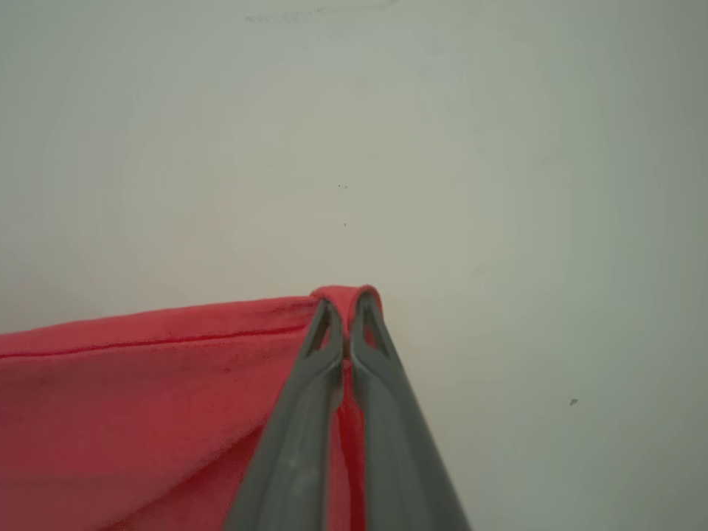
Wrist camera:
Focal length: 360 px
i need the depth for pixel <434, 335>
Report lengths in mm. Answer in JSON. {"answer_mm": 282}
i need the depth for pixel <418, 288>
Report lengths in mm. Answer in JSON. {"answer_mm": 283}
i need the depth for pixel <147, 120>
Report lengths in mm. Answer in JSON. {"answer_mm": 297}
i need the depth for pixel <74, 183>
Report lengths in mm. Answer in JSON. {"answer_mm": 305}
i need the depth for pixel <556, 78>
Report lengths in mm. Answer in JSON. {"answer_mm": 268}
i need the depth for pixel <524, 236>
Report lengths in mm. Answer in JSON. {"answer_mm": 272}
